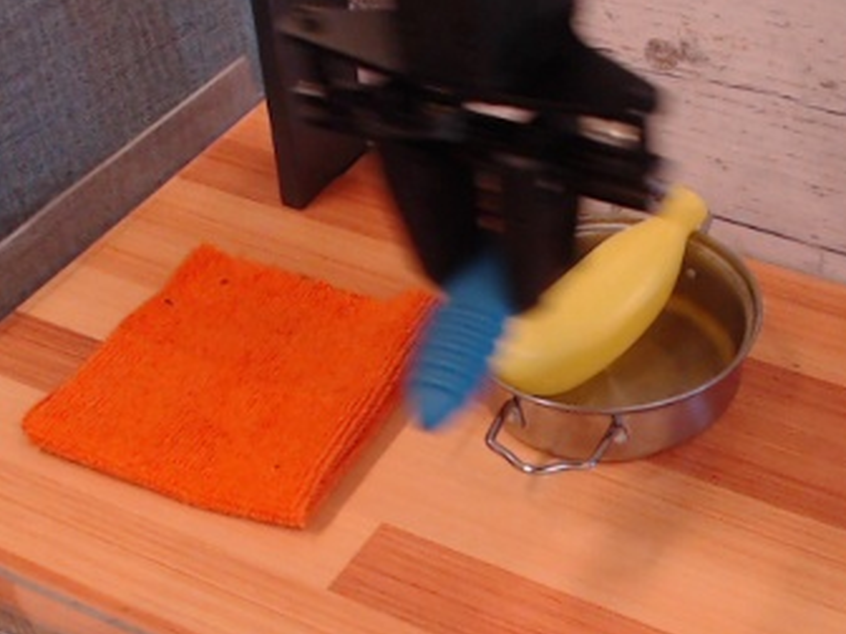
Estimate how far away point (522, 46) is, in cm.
36.7
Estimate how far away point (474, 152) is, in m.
0.389
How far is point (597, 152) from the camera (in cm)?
37.5
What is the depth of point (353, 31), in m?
0.388
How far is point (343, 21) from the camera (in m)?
0.392
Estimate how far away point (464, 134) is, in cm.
38.6
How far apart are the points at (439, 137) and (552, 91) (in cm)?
4.2
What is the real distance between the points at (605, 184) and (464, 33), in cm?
4.9
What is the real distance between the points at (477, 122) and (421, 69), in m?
0.024
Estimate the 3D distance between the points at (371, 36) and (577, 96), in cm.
6.2
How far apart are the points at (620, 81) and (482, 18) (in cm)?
3.6
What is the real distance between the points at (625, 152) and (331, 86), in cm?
8.7
